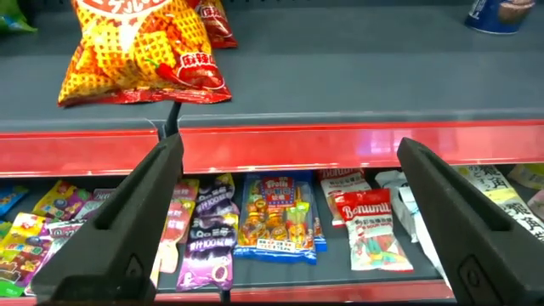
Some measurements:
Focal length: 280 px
which farther pixel (x=335, y=80) vs pixel (x=125, y=37): pixel (x=335, y=80)
farther target (pixel (x=420, y=42), pixel (x=521, y=282)): pixel (x=420, y=42)
pixel (x=271, y=55) distance from viewpoint: 0.318 m
pixel (x=199, y=109) or pixel (x=381, y=46) nearer camera: pixel (x=199, y=109)
